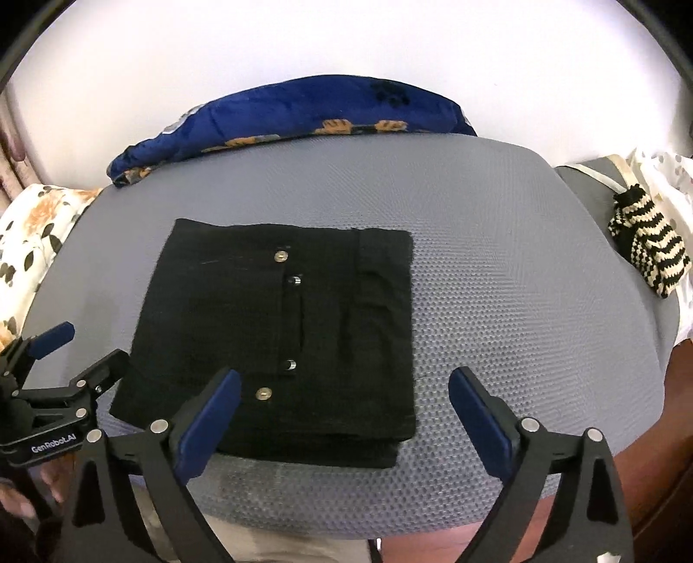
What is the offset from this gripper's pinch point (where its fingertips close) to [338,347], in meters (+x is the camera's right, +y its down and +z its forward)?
(-0.006, 0.000, 0.047)

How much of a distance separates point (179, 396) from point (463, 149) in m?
0.554

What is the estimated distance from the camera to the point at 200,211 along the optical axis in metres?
0.339

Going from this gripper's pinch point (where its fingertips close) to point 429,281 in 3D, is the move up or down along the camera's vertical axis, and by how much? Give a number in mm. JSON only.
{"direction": "up", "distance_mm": 48}

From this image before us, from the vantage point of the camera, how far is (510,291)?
0.771ft

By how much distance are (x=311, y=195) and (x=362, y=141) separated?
187mm

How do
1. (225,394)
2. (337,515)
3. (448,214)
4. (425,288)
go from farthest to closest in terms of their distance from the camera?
(448,214), (425,288), (337,515), (225,394)

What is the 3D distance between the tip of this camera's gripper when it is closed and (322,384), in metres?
0.047

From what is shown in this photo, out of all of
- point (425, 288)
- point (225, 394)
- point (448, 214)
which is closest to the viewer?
point (225, 394)

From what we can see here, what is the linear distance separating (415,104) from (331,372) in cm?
48.1

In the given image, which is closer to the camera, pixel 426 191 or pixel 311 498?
pixel 311 498

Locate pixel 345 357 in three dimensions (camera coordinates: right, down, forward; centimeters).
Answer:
(0.0, 4.3, 17.3)

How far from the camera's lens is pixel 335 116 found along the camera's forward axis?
15.77 inches

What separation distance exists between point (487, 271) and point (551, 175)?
1.192 feet

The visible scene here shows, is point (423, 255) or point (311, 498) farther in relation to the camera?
point (423, 255)

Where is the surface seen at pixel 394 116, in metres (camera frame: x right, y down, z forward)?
(0.090, -0.323, 0.404)

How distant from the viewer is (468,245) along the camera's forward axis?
27.2 centimetres

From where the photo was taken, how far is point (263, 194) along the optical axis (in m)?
0.345

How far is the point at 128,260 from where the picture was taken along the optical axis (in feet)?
0.977

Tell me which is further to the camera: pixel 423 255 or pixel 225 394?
pixel 423 255

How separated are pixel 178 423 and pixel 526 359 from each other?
9.91 inches

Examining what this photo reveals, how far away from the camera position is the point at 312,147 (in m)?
0.419

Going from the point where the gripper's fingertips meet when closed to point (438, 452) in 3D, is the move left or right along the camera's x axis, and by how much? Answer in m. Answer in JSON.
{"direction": "right", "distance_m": 0.066}

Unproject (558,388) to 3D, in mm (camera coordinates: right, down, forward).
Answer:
(194, 86, 173)

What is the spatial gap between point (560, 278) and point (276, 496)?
14.05 inches

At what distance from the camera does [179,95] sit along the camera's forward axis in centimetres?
40.4

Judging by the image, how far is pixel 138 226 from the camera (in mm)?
344
